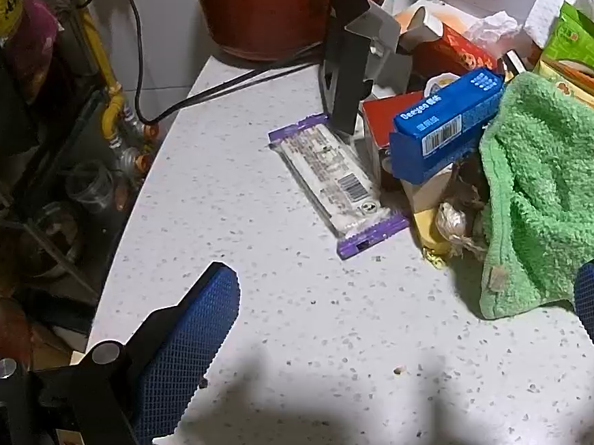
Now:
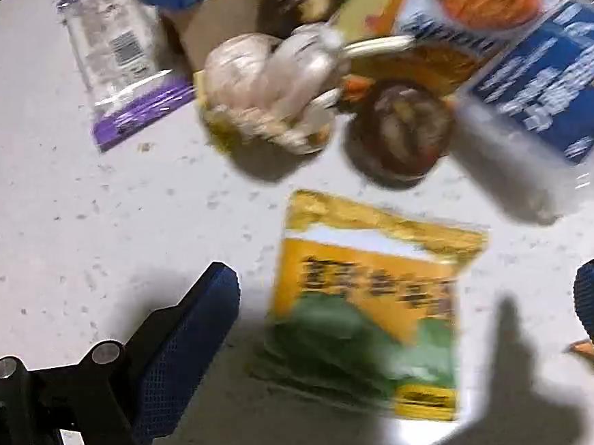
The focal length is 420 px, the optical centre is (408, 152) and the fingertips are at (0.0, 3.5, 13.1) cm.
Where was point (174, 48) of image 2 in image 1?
[387, 189]
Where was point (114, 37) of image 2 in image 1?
[339, 177]
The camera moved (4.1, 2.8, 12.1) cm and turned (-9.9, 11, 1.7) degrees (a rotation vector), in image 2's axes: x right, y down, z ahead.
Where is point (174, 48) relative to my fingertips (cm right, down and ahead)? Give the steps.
Match in image 1: (387, 189)
Lens distortion: too large to triangulate
Depth by eye: about 17.3 cm
Right of the camera: about -11.1 cm
Down from the camera: about -4.9 cm
From the fingertips = (right, down, depth) - fingertips = (-11.1, -4.9, 17.3) - (0.0, 3.5, 13.1) = (-11.1, -8.4, 4.2) cm
Would the fingertips close on that exact spot? no
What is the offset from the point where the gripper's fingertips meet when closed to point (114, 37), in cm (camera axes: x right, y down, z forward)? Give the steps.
Match in image 1: (339, 177)
Lens distortion: too large to triangulate
Depth by eye: about 16.9 cm
Right of the camera: about -14.9 cm
Down from the camera: about -5.8 cm
From the fingertips = (right, down, depth) - fingertips = (-14.9, -5.8, 16.9) - (0.0, 3.5, 13.1) = (-14.9, -9.3, 3.8) cm
Would the fingertips close on that exact spot? no
